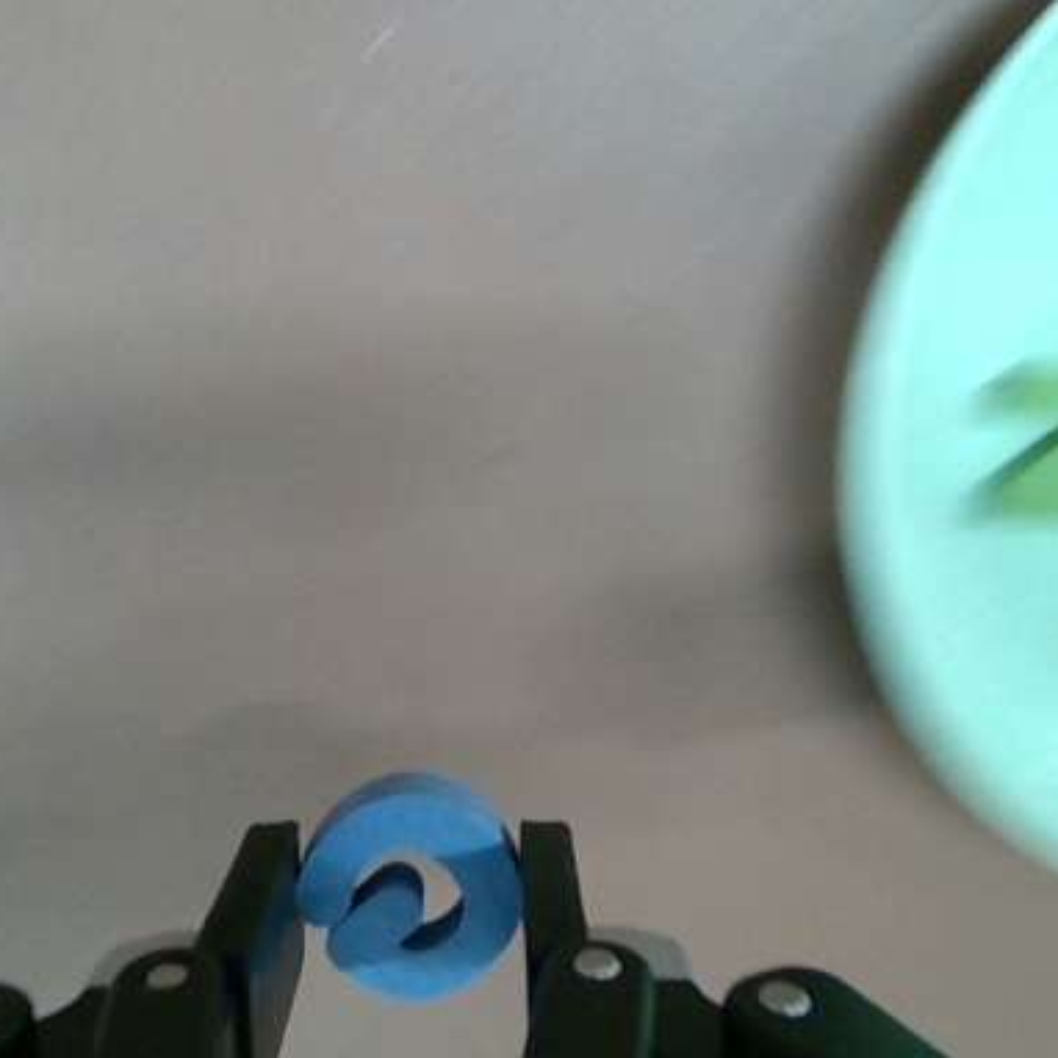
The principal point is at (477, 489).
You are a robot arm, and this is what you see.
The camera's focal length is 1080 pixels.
Input: I need the 3D location of the round blue letter in the camera's coordinate frame (x right, y up, z backward). What is it in cm?
Output: (-1.1, -4.7, -14.6)
